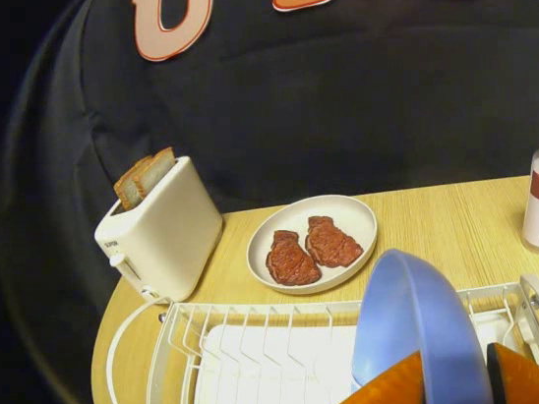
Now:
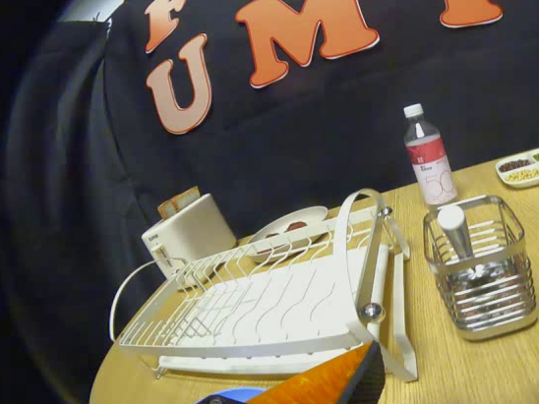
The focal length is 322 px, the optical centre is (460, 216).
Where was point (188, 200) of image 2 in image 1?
[158, 171]
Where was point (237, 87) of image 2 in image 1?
[251, 7]
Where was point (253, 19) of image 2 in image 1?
out of view
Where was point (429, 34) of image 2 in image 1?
out of view
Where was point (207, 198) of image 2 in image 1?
[184, 164]
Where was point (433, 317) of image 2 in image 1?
out of view
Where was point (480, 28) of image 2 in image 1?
out of view
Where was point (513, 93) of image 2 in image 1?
out of view
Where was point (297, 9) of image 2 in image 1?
out of view
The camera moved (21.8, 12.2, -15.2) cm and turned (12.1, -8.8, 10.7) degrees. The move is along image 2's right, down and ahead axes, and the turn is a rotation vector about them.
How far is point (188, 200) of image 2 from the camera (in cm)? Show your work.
Match in image 1: (158, 171)
Lens distortion: too large to triangulate
Depth ≈ 51.7 cm
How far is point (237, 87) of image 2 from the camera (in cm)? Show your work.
Match in image 1: (251, 7)
Lens distortion: too large to triangulate
Depth ≈ 62.7 cm
